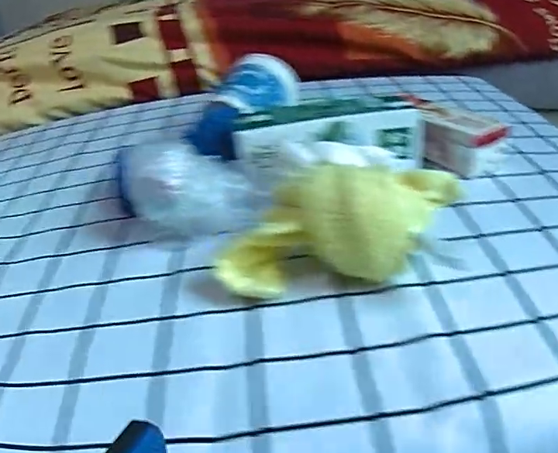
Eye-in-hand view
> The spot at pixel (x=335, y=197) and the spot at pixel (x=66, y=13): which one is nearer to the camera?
the spot at pixel (x=335, y=197)
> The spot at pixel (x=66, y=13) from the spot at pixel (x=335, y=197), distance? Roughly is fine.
Somewhere around 1.87 m.
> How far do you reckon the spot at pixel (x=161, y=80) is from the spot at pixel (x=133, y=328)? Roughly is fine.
I get 0.47 m.
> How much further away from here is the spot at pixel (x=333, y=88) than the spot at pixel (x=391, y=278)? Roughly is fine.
0.32 m behind.
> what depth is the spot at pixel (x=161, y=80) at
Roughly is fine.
Depth: 0.62 m.
